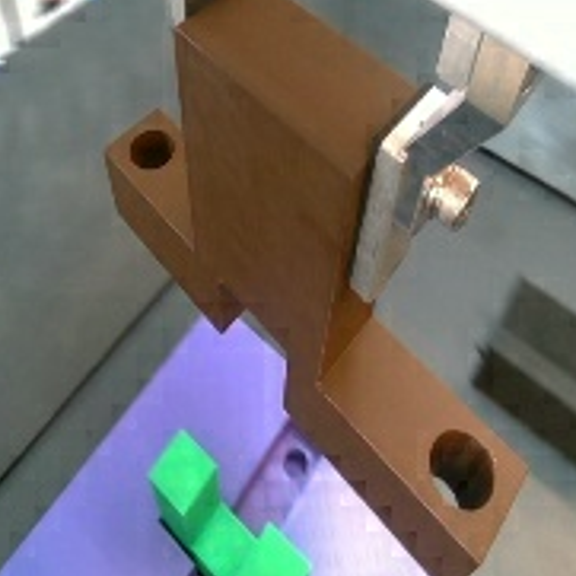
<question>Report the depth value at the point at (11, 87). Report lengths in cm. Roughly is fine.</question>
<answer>39</answer>
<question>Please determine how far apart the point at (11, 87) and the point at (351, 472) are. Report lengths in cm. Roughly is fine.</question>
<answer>37</answer>
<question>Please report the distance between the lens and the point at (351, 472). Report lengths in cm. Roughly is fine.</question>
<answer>19</answer>
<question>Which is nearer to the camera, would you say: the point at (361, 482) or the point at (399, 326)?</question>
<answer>point at (361, 482)</answer>
